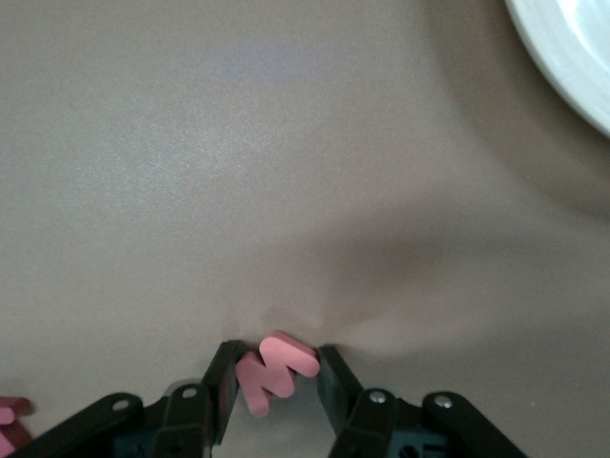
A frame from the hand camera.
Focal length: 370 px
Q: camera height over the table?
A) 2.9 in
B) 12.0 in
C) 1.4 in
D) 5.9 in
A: D)
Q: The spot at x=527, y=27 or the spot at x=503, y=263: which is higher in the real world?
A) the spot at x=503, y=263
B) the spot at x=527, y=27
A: B)
